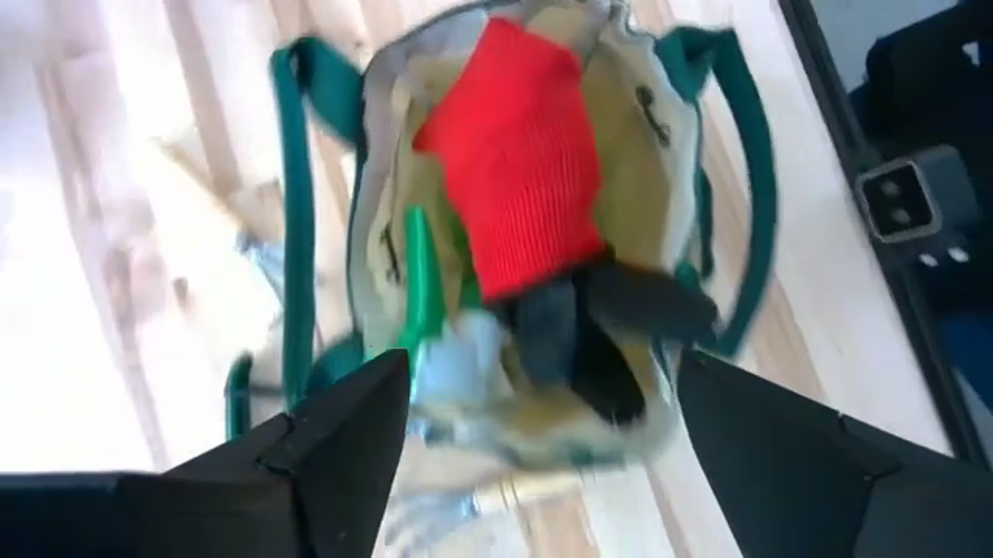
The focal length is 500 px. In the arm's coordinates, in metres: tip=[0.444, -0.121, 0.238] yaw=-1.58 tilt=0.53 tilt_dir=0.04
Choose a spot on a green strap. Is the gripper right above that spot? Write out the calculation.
Green strap: at (698, 51)
Spot straight below the gripper: (536, 373)
Offset right in the image ≈ 0.062 m
Offset up in the image ≈ 0.118 m
Image right, in the arm's axes = (cos(yaw), sin(yaw)) = (cos(-1.58), sin(-1.58)) = (-0.009, -1.000)
Image up, in the arm's axes = (-sin(yaw), cos(yaw)) = (1.000, -0.009)
Move = offset right * image right + offset up * image up = 0.062 * (-0.009, -1.000) + 0.118 * (1.000, -0.009) = (0.117, -0.063) m
Goal = tip + move = (0.444, -0.121) + (0.117, -0.063) = (0.561, -0.184) m
Distance to move = sqrt(0.117^2 + (-0.063)^2) = 0.133 m
Lined up (within 0.02 m)? 0.133 >= 0.02, so no
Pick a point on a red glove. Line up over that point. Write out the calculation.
Red glove: at (505, 130)
Spot straight below the gripper: (536, 373)
Offset right in the image ≈ -0.011 m
Offset up in the image ≈ 0.087 m
Image right, in the arm's axes = (cos(yaw), sin(yaw)) = (cos(-1.58), sin(-1.58)) = (-0.009, -1.000)
Image up, in the arm's axes = (-sin(yaw), cos(yaw)) = (1.000, -0.009)
Move = offset right * image right + offset up * image up = -0.011 * (-0.009, -1.000) + 0.087 * (1.000, -0.009) = (0.087, 0.010) m
Goal = tip + move = (0.444, -0.121) + (0.087, 0.010) = (0.531, -0.111) m
Distance to move = sqrt(0.087^2 + 0.010^2) = 0.088 m
Lined up before the move (within 0.02 m)? 0.088 >= 0.02, so no
